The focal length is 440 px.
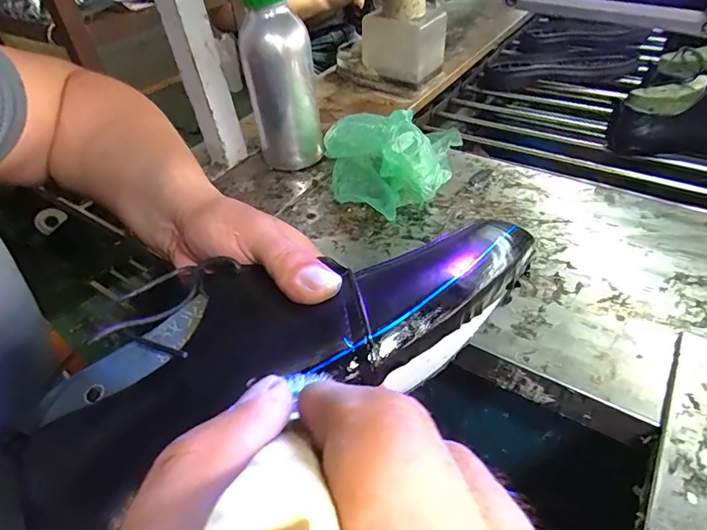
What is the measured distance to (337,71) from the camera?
0.89 meters

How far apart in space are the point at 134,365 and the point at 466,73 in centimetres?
94.9

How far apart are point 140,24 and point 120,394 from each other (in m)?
0.58

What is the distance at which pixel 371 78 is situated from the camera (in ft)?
2.69

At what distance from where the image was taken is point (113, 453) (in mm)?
182

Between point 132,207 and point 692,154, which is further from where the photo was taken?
point 692,154

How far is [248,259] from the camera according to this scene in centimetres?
23.7

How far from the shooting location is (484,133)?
2.623 ft

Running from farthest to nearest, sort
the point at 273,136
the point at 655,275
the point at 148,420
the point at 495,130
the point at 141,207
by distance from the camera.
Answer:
the point at 495,130, the point at 273,136, the point at 655,275, the point at 141,207, the point at 148,420

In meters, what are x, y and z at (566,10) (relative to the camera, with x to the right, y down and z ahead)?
(0.125, -0.150, 0.261)

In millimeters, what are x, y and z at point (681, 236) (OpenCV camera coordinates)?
(346, -30, 469)

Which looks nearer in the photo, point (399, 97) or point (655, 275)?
point (655, 275)

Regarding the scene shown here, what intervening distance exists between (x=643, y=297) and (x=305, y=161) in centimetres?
45.7

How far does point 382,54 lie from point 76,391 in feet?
2.47

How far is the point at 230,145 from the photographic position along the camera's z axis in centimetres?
60.5

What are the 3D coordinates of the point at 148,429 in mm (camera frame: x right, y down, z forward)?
(-87, 70, 189)

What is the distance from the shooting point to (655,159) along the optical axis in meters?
0.67

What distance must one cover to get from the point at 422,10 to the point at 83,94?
0.57 metres

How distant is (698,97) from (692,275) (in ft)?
1.19

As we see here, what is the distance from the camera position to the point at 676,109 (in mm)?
643

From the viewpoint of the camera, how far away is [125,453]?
0.18m

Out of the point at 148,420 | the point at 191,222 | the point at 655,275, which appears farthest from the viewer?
the point at 655,275

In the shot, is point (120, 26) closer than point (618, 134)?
Yes
